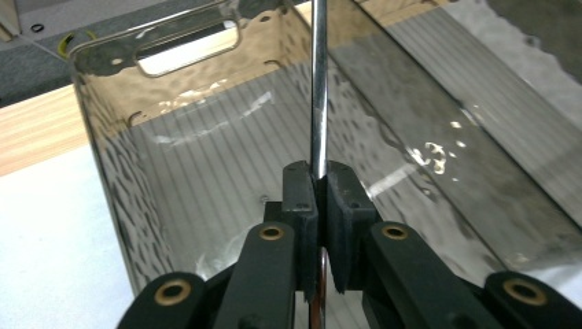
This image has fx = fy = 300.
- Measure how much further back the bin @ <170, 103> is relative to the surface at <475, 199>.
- 2.8 in
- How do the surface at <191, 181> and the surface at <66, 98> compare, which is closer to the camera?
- the surface at <191, 181>
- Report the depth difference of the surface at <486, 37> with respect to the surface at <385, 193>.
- 3.0 in
